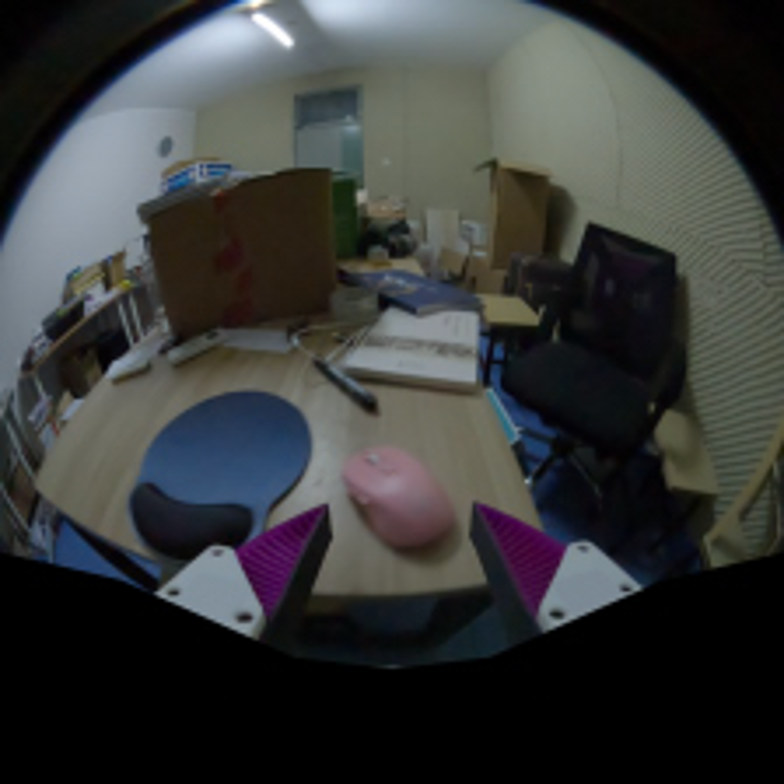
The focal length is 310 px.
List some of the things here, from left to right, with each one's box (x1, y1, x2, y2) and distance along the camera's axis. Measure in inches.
blue mouse pad: [130, 392, 312, 560]; 10.6 in
cardboard box: [150, 168, 336, 340]; 20.2 in
black pen: [315, 357, 378, 413]; 14.5 in
green box: [332, 175, 360, 259]; 35.0 in
dark blue folder: [340, 270, 483, 315]; 24.1 in
pink computer mouse: [343, 444, 455, 550]; 8.5 in
white book: [343, 308, 480, 392]; 17.2 in
cardboard box: [462, 252, 508, 294]; 87.8 in
cardboard box: [476, 158, 550, 270]; 62.3 in
black office chair: [500, 224, 686, 504]; 36.6 in
black office chair: [504, 252, 581, 364]; 60.3 in

